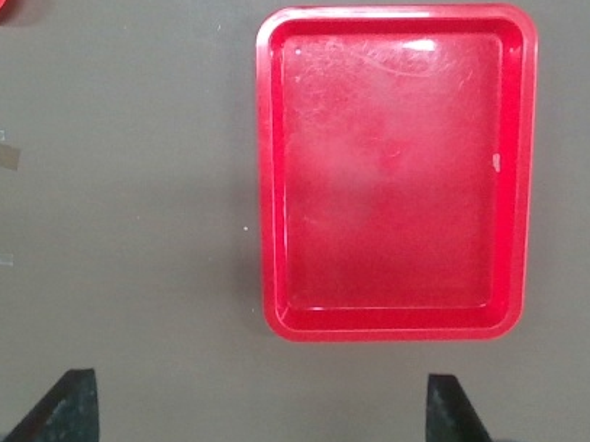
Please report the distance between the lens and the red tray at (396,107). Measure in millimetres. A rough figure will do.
561 millimetres
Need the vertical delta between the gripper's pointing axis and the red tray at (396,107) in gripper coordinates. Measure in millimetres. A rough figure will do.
up 87 millimetres
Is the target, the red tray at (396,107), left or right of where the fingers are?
right
